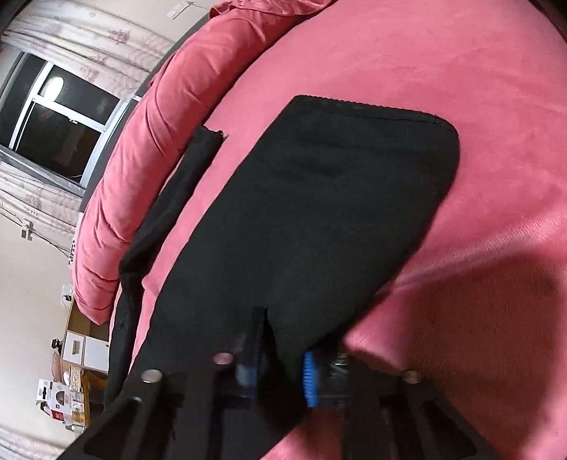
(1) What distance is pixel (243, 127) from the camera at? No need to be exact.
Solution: 0.28 meters
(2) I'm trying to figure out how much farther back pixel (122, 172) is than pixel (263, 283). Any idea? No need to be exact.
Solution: 0.35 meters
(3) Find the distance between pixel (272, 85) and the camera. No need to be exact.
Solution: 0.28 meters
